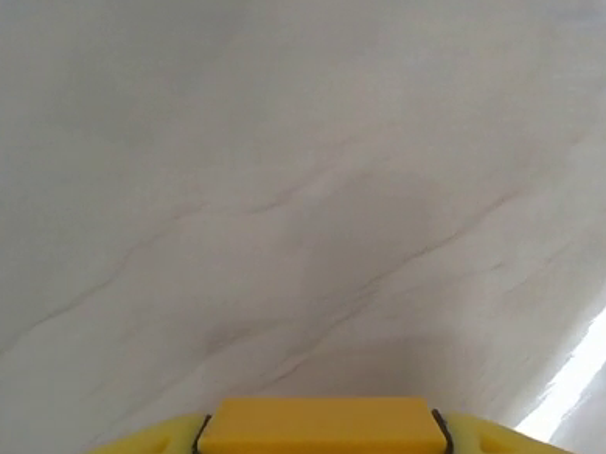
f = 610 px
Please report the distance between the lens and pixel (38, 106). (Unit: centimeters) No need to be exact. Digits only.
12

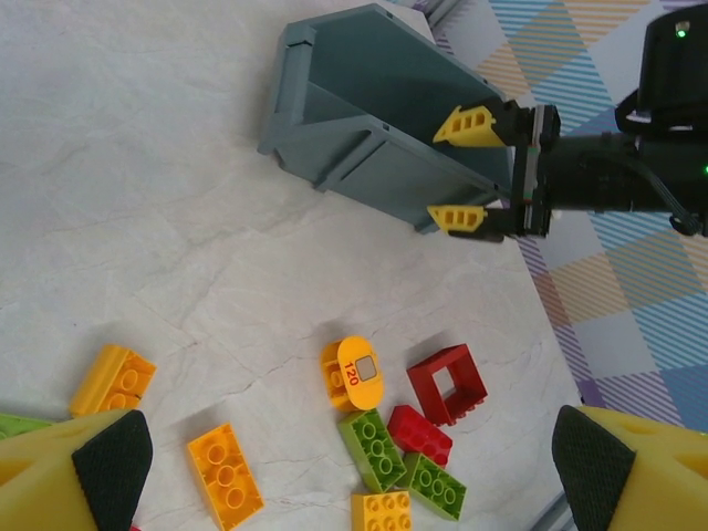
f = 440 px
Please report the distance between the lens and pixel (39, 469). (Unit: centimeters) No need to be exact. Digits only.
6

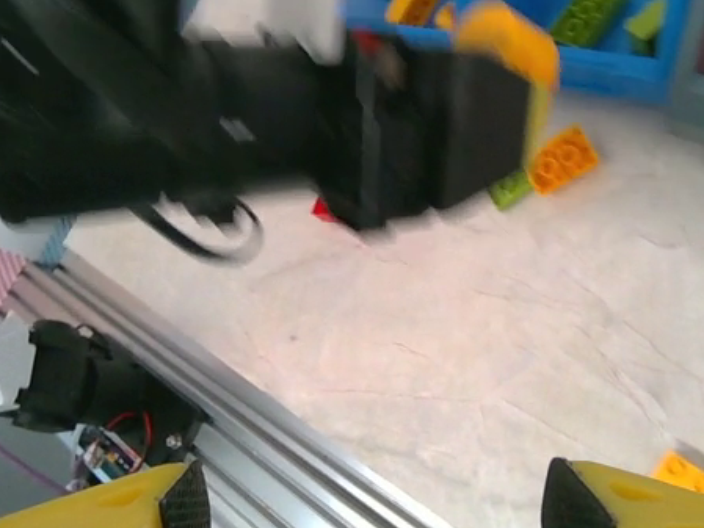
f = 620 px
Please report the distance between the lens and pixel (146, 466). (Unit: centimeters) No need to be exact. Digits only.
57

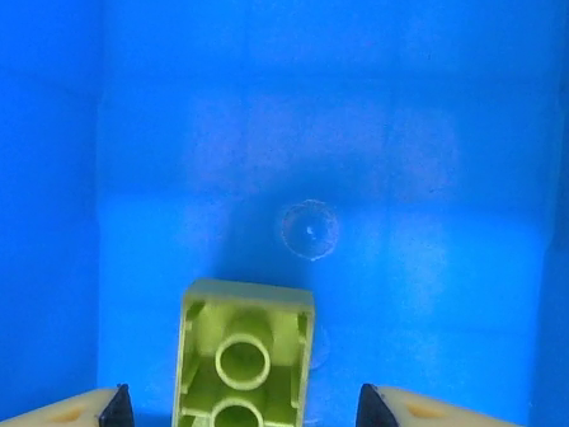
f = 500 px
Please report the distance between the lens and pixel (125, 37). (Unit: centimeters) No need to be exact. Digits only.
14

